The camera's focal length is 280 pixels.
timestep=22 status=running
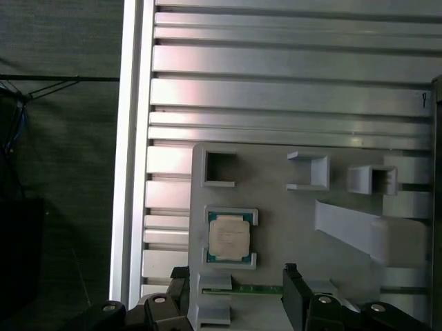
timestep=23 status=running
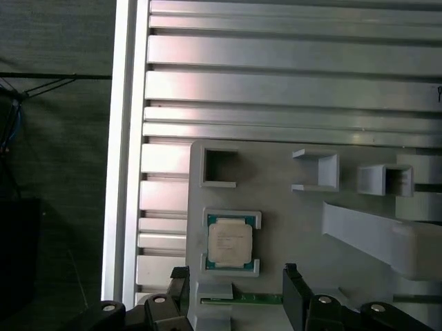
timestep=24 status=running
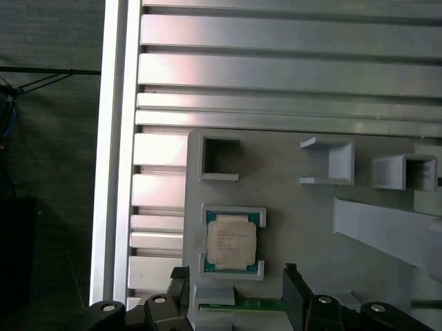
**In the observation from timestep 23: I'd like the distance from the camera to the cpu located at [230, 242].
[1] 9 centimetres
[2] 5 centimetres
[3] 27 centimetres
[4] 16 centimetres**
[3] 27 centimetres

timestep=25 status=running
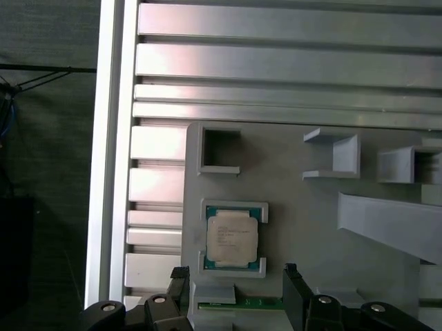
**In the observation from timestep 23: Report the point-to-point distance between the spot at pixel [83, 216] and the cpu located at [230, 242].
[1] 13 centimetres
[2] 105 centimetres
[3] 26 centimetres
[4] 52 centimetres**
[2] 105 centimetres

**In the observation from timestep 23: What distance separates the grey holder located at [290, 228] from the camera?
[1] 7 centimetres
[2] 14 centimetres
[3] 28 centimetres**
[3] 28 centimetres

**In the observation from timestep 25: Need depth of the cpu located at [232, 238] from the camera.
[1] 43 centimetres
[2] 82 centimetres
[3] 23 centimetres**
[3] 23 centimetres

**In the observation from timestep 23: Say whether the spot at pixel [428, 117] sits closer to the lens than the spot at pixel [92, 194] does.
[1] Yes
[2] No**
[1] Yes

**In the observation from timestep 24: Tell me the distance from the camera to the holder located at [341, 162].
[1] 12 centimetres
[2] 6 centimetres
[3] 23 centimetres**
[3] 23 centimetres

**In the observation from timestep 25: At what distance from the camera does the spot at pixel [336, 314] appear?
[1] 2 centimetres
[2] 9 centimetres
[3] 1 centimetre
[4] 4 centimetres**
[2] 9 centimetres

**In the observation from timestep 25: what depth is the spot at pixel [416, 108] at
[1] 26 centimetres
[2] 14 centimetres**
[1] 26 centimetres

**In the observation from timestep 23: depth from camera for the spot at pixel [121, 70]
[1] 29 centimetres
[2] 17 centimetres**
[1] 29 centimetres

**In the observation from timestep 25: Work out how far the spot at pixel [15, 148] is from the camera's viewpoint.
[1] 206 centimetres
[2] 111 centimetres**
[2] 111 centimetres

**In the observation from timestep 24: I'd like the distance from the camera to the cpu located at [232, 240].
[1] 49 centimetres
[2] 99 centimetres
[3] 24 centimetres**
[3] 24 centimetres

